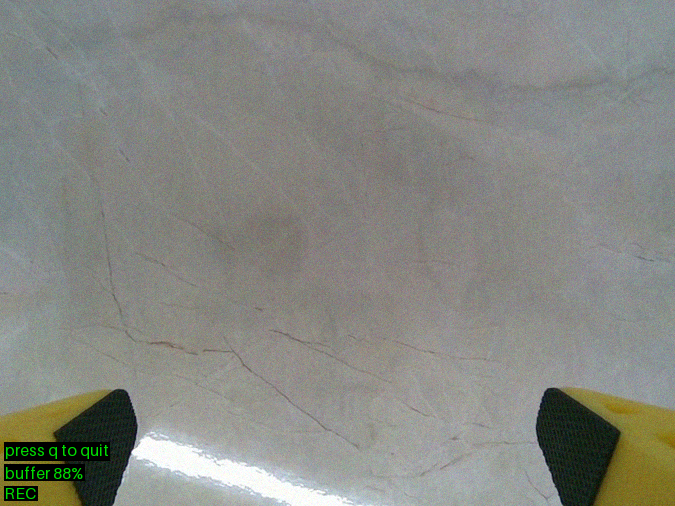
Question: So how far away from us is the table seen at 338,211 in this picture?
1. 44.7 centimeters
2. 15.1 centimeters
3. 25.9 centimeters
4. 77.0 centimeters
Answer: 2

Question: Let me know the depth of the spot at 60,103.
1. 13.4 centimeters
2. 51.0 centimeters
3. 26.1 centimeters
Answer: 1

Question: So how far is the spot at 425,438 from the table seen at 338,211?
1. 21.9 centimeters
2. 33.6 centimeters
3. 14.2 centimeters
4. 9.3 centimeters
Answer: 4

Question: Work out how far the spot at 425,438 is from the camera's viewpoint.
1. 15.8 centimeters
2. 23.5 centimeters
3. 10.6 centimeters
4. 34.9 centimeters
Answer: 1

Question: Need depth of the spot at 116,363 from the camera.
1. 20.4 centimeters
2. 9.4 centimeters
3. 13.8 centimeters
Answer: 3

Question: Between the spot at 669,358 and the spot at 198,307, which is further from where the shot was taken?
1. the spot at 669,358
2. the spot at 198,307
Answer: 1

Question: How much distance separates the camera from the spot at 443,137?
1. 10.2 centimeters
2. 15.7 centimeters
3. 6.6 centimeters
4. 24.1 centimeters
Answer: 2

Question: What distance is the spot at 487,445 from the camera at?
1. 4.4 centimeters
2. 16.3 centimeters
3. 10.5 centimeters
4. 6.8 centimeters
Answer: 2

